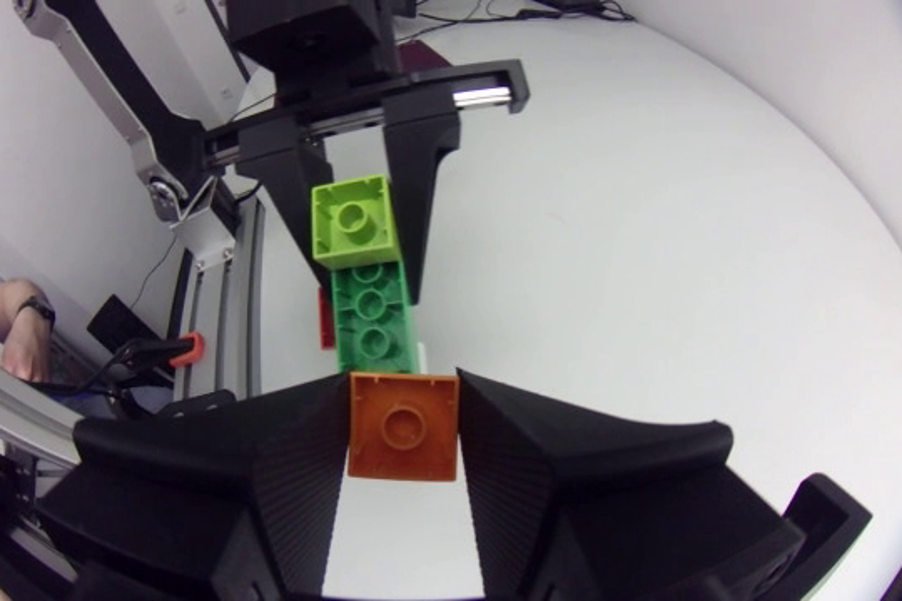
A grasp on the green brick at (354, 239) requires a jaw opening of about 3.1 centimeters.
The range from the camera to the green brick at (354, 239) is 14.8 centimeters.
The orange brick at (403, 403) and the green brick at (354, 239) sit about 6.9 centimeters from each other.
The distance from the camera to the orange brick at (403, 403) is 10.7 centimeters.
